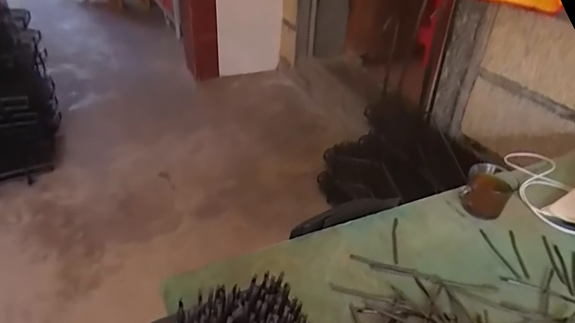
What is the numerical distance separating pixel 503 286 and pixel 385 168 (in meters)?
1.017

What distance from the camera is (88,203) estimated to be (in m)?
1.622

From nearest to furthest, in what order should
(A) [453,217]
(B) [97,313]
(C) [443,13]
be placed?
(A) [453,217]
(B) [97,313]
(C) [443,13]

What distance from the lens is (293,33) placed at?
2628 millimetres

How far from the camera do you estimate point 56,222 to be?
58.99 inches

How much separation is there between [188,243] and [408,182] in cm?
83.7

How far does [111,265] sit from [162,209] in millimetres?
265

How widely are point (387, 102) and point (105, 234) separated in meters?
1.155

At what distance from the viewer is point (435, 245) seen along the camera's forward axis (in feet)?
2.122

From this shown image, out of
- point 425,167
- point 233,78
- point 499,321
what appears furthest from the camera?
point 233,78

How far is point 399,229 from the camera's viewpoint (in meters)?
0.667

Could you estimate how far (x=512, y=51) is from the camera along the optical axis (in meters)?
1.273

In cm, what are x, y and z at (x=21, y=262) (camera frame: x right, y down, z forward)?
(-86.3, 32.7, 136.9)

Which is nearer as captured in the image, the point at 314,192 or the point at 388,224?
the point at 388,224

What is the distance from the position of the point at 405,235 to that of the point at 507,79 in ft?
2.885

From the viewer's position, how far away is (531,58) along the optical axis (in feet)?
4.017

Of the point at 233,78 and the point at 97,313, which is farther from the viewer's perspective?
the point at 233,78

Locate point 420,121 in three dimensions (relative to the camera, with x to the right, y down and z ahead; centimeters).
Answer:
(44.6, -13.5, 141.3)

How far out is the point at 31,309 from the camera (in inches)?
47.67

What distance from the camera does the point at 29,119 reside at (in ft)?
5.535

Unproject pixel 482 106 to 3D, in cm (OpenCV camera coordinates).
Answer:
(64.6, -18.3, 140.0)

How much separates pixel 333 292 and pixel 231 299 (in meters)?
0.196

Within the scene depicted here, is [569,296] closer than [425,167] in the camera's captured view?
Yes
